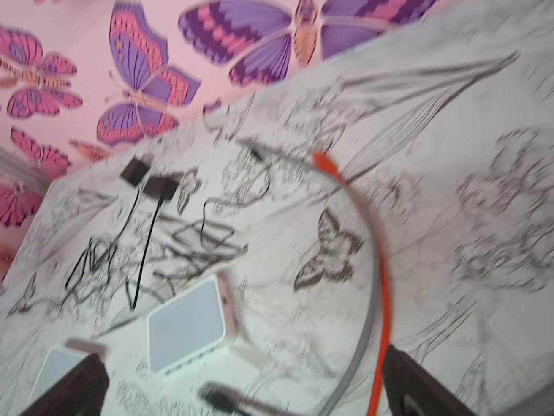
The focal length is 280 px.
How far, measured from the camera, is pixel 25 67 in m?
0.474

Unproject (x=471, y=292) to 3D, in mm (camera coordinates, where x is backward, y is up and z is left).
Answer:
(-240, -61, -147)

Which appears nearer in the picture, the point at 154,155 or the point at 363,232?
the point at 363,232

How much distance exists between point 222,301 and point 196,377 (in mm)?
78

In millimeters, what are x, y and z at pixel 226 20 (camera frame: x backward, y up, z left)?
(-415, 260, 77)

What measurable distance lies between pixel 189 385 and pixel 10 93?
64.2 cm

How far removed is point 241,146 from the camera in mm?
438

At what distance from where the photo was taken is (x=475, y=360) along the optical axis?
22.0 centimetres

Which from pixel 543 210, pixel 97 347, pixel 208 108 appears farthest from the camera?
pixel 208 108

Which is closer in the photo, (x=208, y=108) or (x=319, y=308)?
(x=319, y=308)

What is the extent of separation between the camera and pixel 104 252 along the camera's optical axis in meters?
0.465

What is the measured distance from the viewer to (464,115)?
1.025 feet

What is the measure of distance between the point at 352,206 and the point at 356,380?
152 mm

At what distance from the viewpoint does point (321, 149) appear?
369 millimetres

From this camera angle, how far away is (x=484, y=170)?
0.916 feet

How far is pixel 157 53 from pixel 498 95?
0.461m

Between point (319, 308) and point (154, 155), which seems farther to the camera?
point (154, 155)

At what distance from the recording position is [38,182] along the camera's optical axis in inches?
28.73

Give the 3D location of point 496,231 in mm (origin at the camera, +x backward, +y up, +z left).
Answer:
(-253, -17, -173)

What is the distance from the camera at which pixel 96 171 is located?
2.056 feet

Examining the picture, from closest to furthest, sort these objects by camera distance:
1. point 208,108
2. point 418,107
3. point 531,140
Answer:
1. point 531,140
2. point 418,107
3. point 208,108

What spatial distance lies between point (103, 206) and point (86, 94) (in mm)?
208

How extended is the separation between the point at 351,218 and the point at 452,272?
96mm
